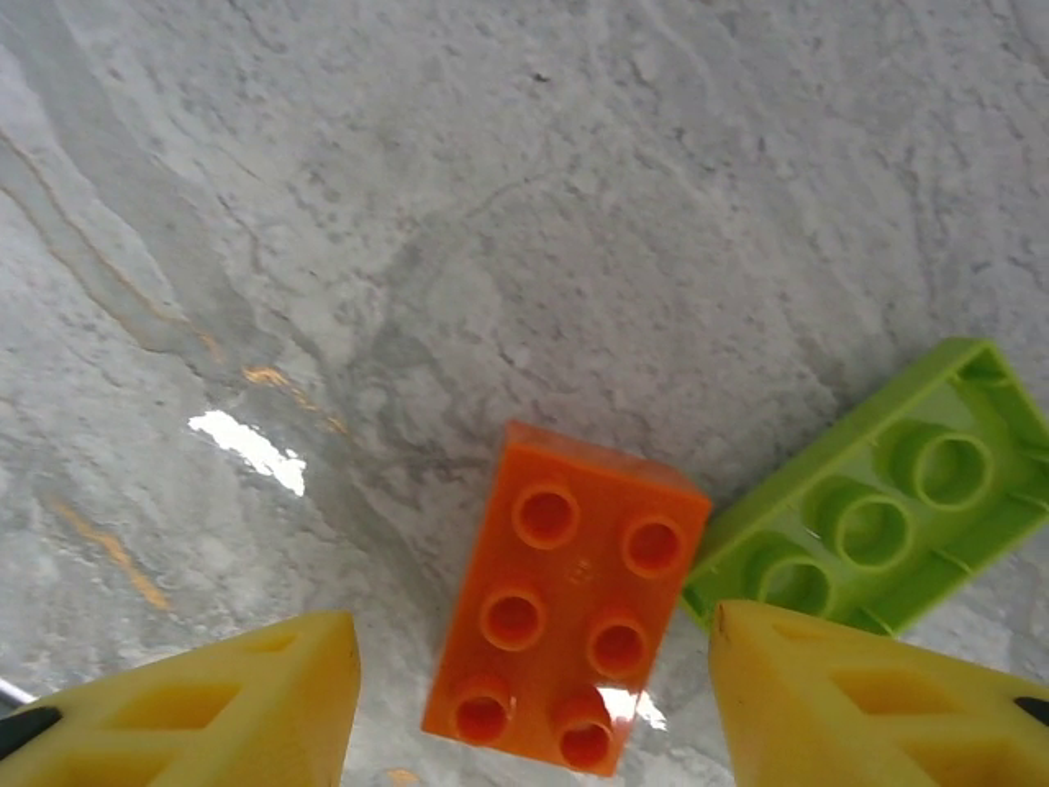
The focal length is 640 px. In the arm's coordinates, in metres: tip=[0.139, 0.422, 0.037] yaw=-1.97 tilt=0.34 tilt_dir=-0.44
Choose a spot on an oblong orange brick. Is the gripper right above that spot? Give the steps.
Oblong orange brick: pixel (574, 599)
Where the gripper would land: (534, 636)
Gap right in the image ≈ 0.007 m
Gap up in the image ≈ 0.005 m
Image right, in the arm's axes = (cos(yaw), sin(yaw)) = (cos(-1.97), sin(-1.97)) = (-0.389, -0.921)
Image up, in the arm's axes = (-sin(yaw), cos(yaw)) = (0.921, -0.389)
Move = gap right * image right + gap up * image up = 0.007 * (-0.389, -0.921) + 0.005 * (0.921, -0.389) = (0.002, -0.008) m
New position = tip + move = (0.139, 0.422) + (0.002, -0.008) = (0.141, 0.414) m
Distance to move = sqrt(0.002^2 + (-0.008)^2) = 0.008 m
Lined up (within 0.02 m)? 0.008 < 0.02, so yes
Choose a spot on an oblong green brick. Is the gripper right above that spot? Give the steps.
Oblong green brick: pixel (877, 525)
Where the gripper would land: (534, 636)
Gap right in the image ≈ 0.058 m
Gap up in the image ≈ 0.011 m
Image right, in the arm's axes = (cos(yaw), sin(yaw)) = (cos(-1.97), sin(-1.97)) = (-0.389, -0.921)
Image up, in the arm's axes = (-sin(yaw), cos(yaw)) = (0.921, -0.389)
Move = gap right * image right + gap up * image up = 0.058 * (-0.389, -0.921) + 0.011 * (0.921, -0.389) = (-0.012, -0.058) m
New position = tip + move = (0.139, 0.422) + (-0.012, -0.058) = (0.127, 0.364) m
Distance to move = sqrt((-0.012)^2 + (-0.058)^2) = 0.059 m
Lined up (within 0.02 m)? 0.059 >= 0.02, so no
